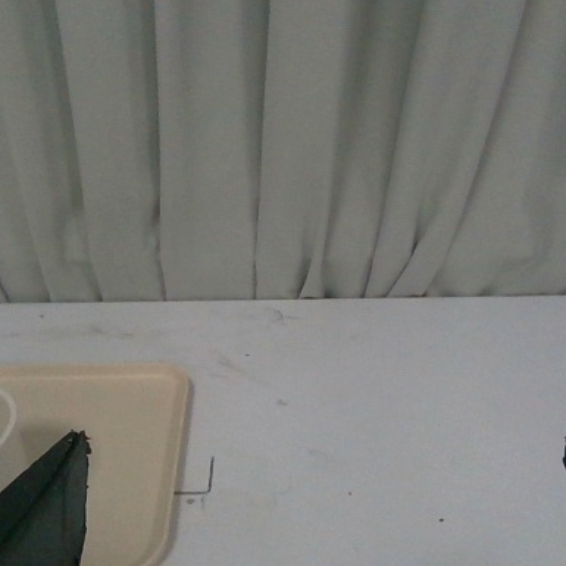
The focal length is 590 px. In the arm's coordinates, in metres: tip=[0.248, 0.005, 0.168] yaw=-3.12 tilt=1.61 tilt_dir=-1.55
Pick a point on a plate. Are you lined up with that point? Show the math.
Plate: at (131, 446)
Where the gripper would land, going straight down: below the image
Offset right in the image ~ -0.113 m
Offset up in the image ~ 0.283 m
Image right, in the arm's axes = (cos(yaw), sin(yaw)) = (cos(-3.12), sin(-3.12)) = (-1.000, -0.022)
Image up, in the arm's axes = (-sin(yaw), cos(yaw)) = (0.022, -1.000)
Move = offset right * image right + offset up * image up = -0.113 * (-1.000, -0.022) + 0.283 * (0.022, -1.000) = (0.119, -0.281) m
Target = tip + move = (0.248, 0.005) + (0.119, -0.281) = (0.367, -0.276) m
Length of the move = sqrt(0.119**2 + (-0.281)**2) = 0.305 m
Lined up (within 0.02 m)? 0.305 >= 0.02, so no
